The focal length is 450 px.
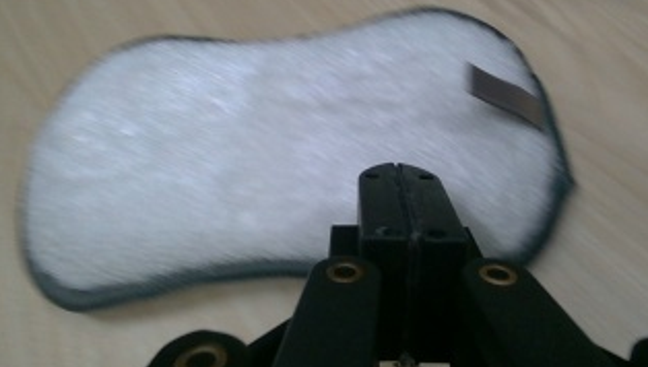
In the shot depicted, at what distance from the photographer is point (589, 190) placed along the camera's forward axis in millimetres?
129

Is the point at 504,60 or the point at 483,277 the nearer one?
the point at 483,277

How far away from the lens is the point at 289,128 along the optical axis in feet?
0.51

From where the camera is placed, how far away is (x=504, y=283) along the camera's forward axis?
0.07 meters

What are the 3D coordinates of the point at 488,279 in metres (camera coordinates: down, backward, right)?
(0.015, -0.067, 0.025)

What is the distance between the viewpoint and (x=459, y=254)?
73 millimetres

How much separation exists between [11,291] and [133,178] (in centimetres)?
5.0

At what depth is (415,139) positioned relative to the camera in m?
0.15

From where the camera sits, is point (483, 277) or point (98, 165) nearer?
point (483, 277)

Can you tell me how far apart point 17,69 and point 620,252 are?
0.23 metres

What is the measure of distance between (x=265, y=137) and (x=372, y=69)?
45 mm

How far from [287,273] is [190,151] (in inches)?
2.27

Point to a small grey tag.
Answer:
(506,93)

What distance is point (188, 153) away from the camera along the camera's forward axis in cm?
15.9

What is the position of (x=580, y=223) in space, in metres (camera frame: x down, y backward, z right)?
(0.012, -0.125, 0.074)

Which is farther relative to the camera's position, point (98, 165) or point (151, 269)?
point (98, 165)

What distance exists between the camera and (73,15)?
0.20 metres

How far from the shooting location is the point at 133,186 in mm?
156
